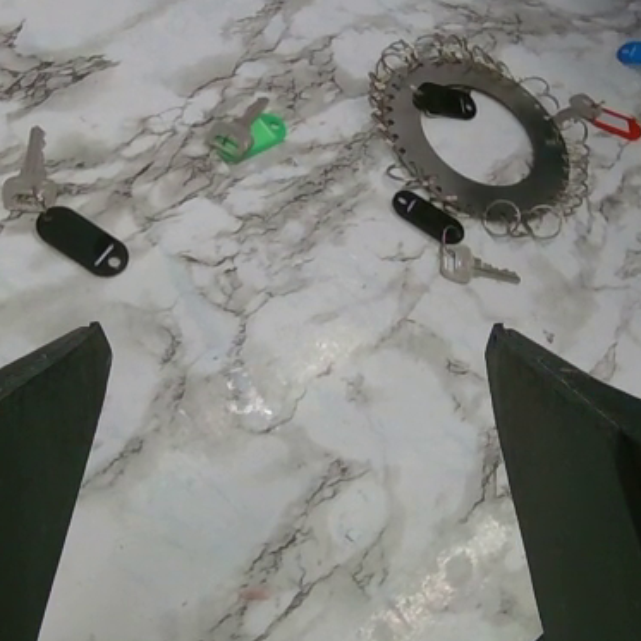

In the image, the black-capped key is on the left.
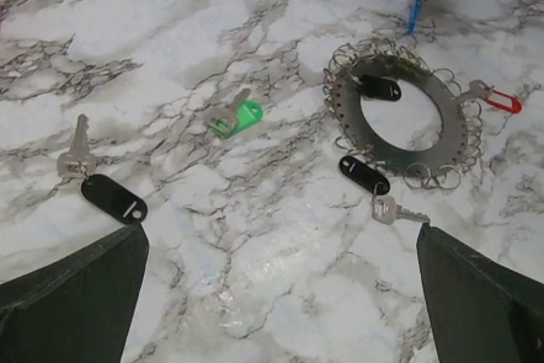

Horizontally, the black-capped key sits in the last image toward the left.
